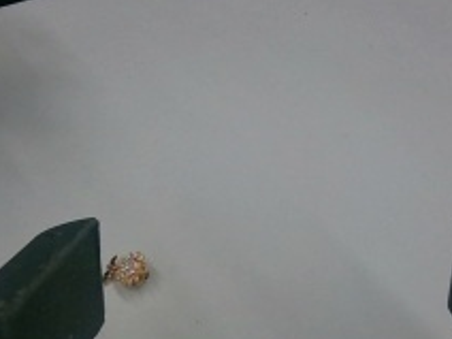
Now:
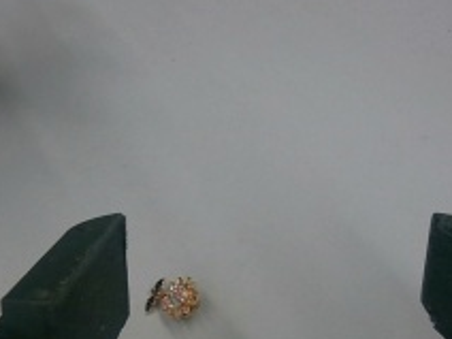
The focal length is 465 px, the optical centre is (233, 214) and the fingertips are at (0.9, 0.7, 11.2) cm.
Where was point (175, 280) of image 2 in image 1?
[126, 255]
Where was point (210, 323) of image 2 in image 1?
[160, 292]
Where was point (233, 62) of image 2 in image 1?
[184, 79]
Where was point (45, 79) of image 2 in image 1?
[13, 96]
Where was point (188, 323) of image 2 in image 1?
[139, 289]
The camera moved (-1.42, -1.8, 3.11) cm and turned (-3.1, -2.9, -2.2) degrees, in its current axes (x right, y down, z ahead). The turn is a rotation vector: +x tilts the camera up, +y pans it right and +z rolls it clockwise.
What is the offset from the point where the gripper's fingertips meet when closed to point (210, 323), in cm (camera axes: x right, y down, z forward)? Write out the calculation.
Same point in image 1: (160, 292)
Lens distortion: small
Corrected for the turn = (160, 292) rotated by (3.1, 2.9, 2.2) degrees = (182, 264)
Shift in y = 264 - 323 = -59 px
Pixels from centre = 264 - 214 = 50 px
Depth = (focal length * move down - pixels from centre * move ahead) / shift = (465 * (-1.8) - 50 * 3.11) / (-59) = (-837 - 155.5) / (-59) = -992.5 / (-59) = 16.8 cm
Right of the camera = (x - centre x) * depth / focal length = (210 - 233) * 16.8 / 465 = -0.8 cm
Down from the camera = (y - centre y) * depth / focal length = (323 - 214) * 16.8 / 465 = 3.9 cm
Offset = (right, down, depth) - fingertips = (-0.8, 3.9, 16.8) - (0.9, 0.7, 11.2) = (-1.7, 3.2, 5.6) cm
Would closing now pinch that exact spot? no
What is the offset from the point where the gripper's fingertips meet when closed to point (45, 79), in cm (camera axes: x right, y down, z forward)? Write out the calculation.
Same point in image 1: (13, 96)
Lens distortion: small
Corrected for the turn = (13, 96) rotated by (3.1, 2.9, 2.2) degrees = (43, 64)
Shift in y = 64 - 79 = -15 px
Pixels from centre = 64 - 214 = -150 px
Depth = (focal length * move down - pixels from centre * move ahead) / shift = (465 * (-1.8) - (-150) * 3.11) / (-15) = (-837 - (-466.5)) / (-15) = -370.5 / (-15) = 24.7 cm
Right of the camera = (x - centre x) * depth / focal length = (45 - 233) * 24.7 / 465 = -10.0 cm
Down from the camera = (y - centre y) * depth / focal length = (79 - 214) * 24.7 / 465 = -7.2 cm
Offset = (right, down, depth) - fingertips = (-10.0, -7.2, 24.7) - (0.9, 0.7, 11.2) = (-10.9, -7.9, 13.5) cm
Would closing now pinch that exact spot? no
